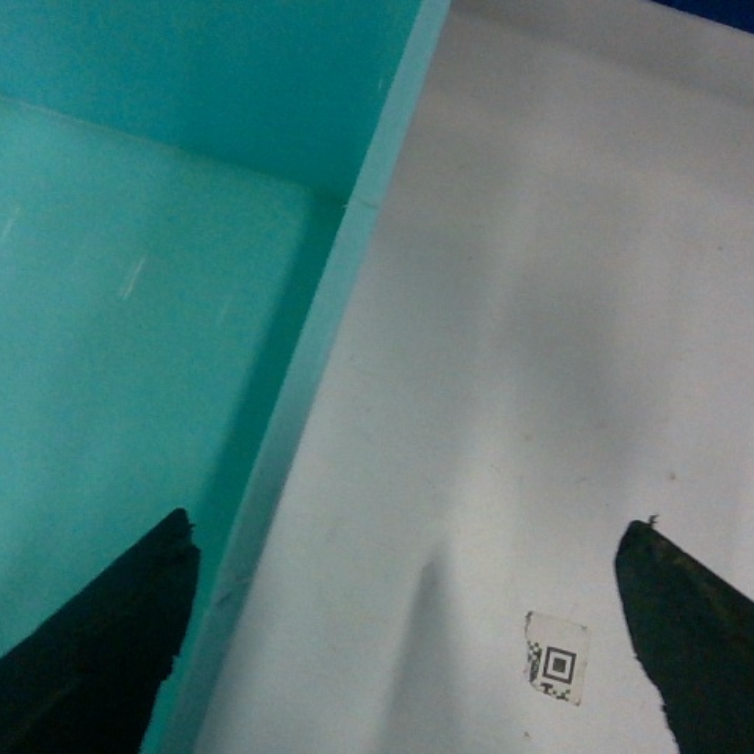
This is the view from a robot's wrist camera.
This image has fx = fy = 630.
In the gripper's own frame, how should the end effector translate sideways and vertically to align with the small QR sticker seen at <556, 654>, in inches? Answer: The gripper should go 1.8 inches right and 2.7 inches down.
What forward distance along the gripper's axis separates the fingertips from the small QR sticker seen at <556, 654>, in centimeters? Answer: 3.0 centimeters in the pointing direction.
